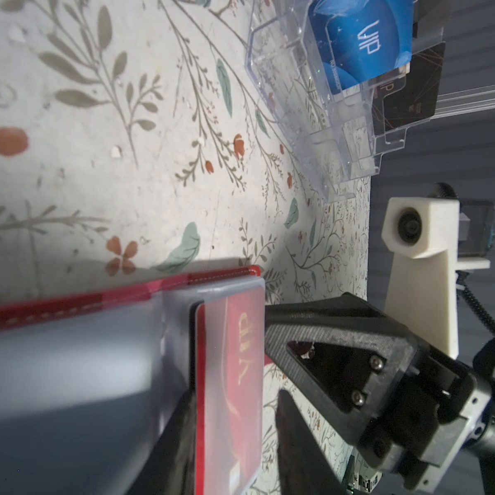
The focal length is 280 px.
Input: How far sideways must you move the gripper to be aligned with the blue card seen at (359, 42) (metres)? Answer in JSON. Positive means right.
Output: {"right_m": 0.080}
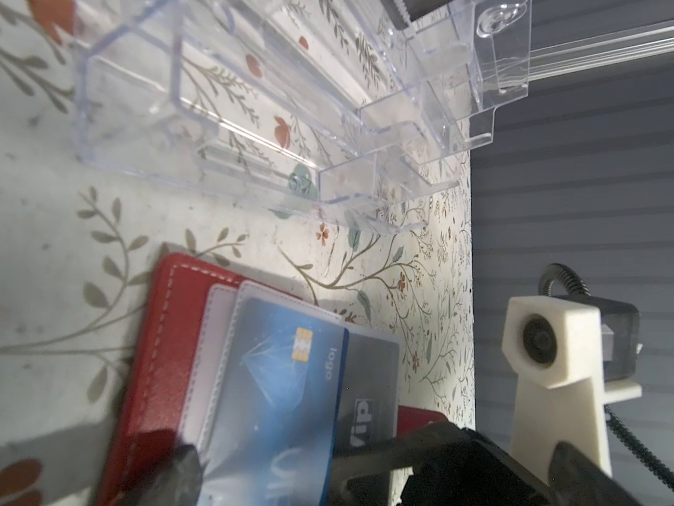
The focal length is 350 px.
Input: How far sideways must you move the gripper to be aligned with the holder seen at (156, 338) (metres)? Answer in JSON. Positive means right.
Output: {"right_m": -0.053}
